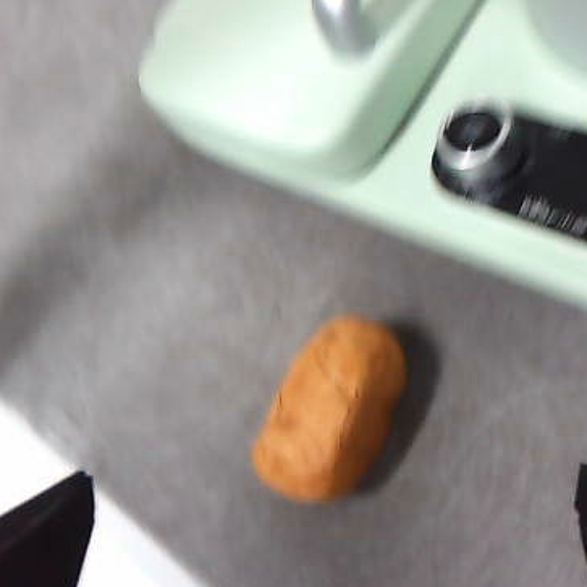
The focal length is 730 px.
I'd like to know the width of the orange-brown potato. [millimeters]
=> 57 mm
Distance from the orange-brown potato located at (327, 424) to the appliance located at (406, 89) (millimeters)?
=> 161 mm
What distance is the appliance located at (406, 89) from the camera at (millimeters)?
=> 345 mm
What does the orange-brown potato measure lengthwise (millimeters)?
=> 89 mm
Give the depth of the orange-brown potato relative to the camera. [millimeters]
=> 324 mm
